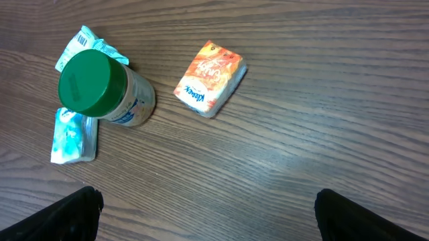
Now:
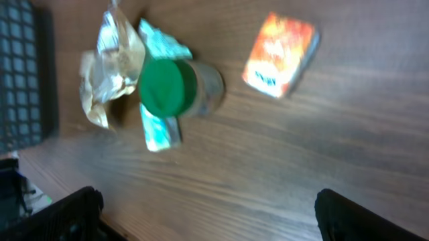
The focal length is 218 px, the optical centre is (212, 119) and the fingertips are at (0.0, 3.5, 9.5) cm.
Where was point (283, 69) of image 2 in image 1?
[211, 88]
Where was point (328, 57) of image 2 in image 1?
[252, 87]
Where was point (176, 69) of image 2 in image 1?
[107, 62]
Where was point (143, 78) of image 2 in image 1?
[69, 64]
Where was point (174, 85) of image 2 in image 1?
[100, 77]
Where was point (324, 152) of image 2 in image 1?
[240, 175]
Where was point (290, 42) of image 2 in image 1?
[221, 65]
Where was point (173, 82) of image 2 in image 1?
[100, 73]
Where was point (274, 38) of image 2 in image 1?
[208, 60]
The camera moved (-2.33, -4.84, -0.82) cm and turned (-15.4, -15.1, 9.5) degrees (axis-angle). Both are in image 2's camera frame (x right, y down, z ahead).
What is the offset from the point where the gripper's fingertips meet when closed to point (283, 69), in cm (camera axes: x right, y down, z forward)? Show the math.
Match in image 1: (211, 88)
Lens distortion: small
Corrected for the turn = (211, 88) rotated by (15.4, 15.1, -9.5) degrees = (261, 18)
Disparity in y = 18 - 69 = -51 px
Pixels from centre = 18 - 119 = -101 px
Depth = (focal length · move down - pixels from centre · move ahead) / disparity = (218 · (-4.84) - (-101) · (-0.82)) / (-51) = (-1055.12 - 82.82) / (-51) = -1137.94 / (-51) = 22.3 cm
Right of the camera = (x - centre x) · depth / focal length = (283 - 212) · 22.3 / 218 = 7.3 cm
Down from the camera = (y - centre y) · depth / focal length = (69 - 119) · 22.3 / 218 = -5.1 cm
From the fingertips = (right, down, depth) - fingertips = (7.3, -5.1, 22.3) - (0.0, 3.5, 9.5) = (7.3, -8.6, 12.8) cm
Between the fingers? no
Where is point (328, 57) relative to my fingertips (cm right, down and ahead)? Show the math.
Match in image 1: (252, 87)
Lens distortion: small
Corrected for the turn = (252, 87) rotated by (15.4, 15.1, -9.5) degrees = (310, 4)
Disparity in y = 4 - 57 = -53 px
Pixels from centre = 4 - 119 = -115 px
Depth = (focal length · move down - pixels from centre · move ahead) / disparity = (218 · (-4.84) - (-115) · (-0.82)) / (-53) = (-1055.12 - 94.3) / (-53) = -1149.42 / (-53) = 21.7 cm
Right of the camera ≈ 11.7 cm
Down from the camera ≈ -6.2 cm
From the fingertips = (right, down, depth) - fingertips = (11.7, -6.2, 21.7) - (0.0, 3.5, 9.5) = (11.7, -9.7, 12.2) cm
Between the fingers? no
